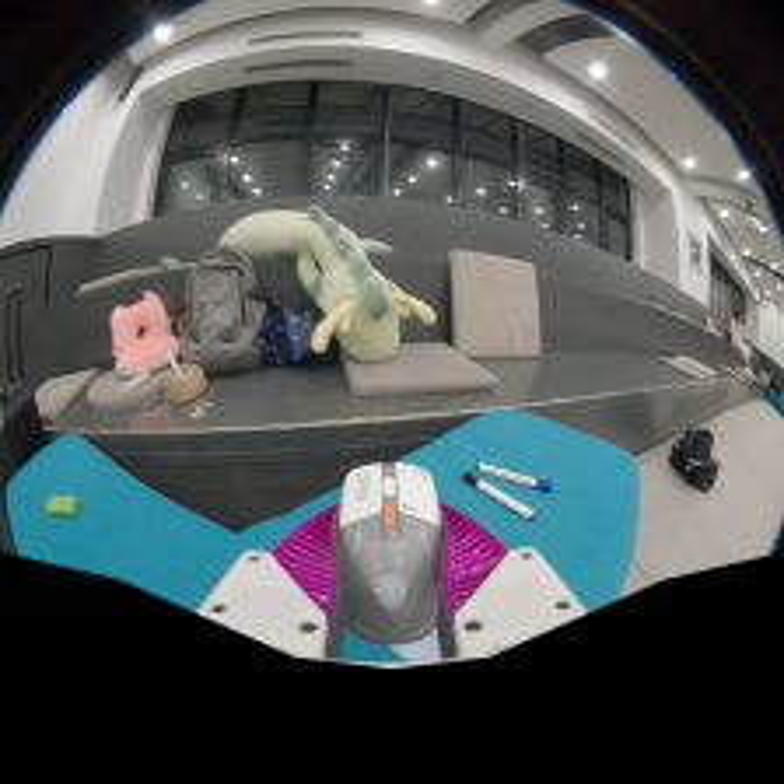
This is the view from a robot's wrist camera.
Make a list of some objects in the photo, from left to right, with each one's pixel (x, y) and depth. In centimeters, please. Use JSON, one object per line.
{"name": "pink plush toy", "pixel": [141, 334], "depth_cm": 87.5}
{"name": "gray backpack", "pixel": [225, 309], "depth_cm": 90.4}
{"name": "dark blue bag", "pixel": [285, 337], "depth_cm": 99.2}
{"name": "green dragon plush toy", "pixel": [362, 306], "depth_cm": 87.3}
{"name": "gray seat cushion", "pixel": [414, 369], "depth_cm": 95.8}
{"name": "gray seat cushion", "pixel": [495, 299], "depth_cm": 123.4}

